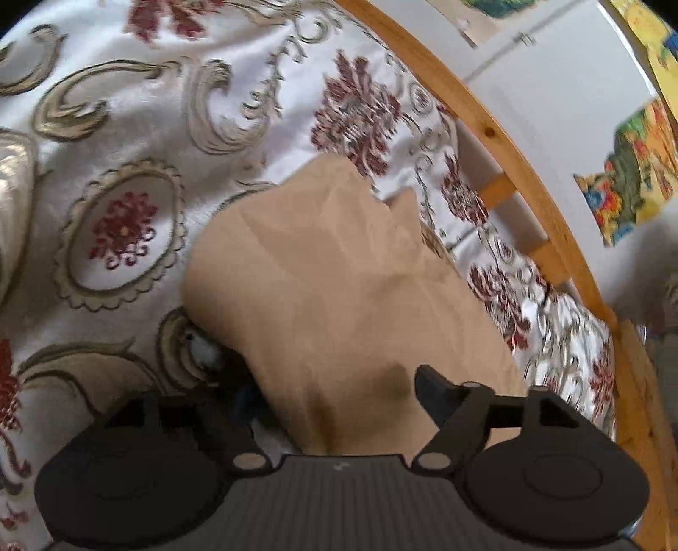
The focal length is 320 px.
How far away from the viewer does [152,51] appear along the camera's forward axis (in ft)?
0.388

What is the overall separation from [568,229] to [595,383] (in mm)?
331

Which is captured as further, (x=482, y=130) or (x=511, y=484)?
(x=482, y=130)

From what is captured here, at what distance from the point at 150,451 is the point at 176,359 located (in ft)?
0.274

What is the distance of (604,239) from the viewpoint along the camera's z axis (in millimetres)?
607

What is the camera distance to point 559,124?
53.3cm

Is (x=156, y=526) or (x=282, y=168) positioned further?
(x=282, y=168)

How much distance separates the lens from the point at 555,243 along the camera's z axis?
1.839ft

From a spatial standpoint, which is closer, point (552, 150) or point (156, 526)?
point (156, 526)

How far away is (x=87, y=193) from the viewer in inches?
3.96

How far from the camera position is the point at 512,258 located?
1.808ft

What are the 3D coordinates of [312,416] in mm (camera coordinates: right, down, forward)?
(-12, 54, 128)

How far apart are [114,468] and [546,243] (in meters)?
0.729

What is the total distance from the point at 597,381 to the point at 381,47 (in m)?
0.705

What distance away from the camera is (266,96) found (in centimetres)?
19.6

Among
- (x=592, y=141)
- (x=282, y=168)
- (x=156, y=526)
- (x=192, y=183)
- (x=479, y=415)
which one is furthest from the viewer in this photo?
(x=592, y=141)

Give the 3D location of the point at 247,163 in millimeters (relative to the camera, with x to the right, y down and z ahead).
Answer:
(-61, -83, 189)

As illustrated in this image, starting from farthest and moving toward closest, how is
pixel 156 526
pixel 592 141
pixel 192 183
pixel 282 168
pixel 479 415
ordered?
pixel 592 141 > pixel 282 168 > pixel 192 183 > pixel 479 415 > pixel 156 526

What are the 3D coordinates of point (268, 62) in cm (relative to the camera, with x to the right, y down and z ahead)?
(-5.5, -17.5, 19.2)

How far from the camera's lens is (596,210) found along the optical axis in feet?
1.914

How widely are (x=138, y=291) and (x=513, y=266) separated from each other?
1.926 feet

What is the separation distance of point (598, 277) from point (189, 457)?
0.951 meters

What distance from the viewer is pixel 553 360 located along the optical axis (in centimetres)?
46.2
